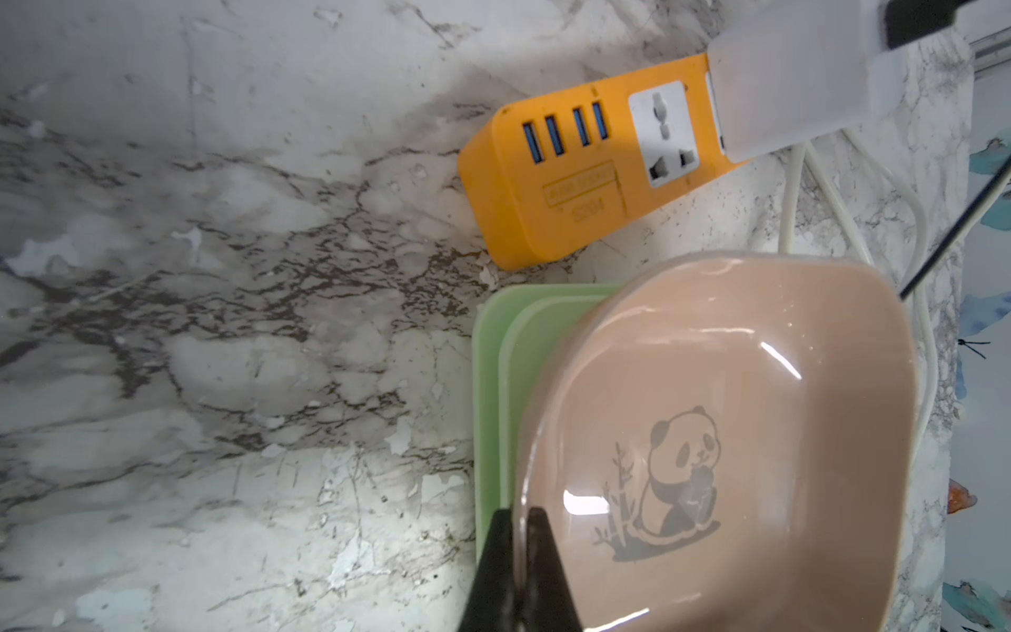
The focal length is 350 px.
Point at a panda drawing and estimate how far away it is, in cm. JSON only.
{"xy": [679, 494], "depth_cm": 13.8}
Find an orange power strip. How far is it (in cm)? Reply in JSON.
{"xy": [581, 156], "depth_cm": 12.4}
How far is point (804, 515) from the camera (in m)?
0.141
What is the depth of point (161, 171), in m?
0.096
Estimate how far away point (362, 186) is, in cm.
11.9
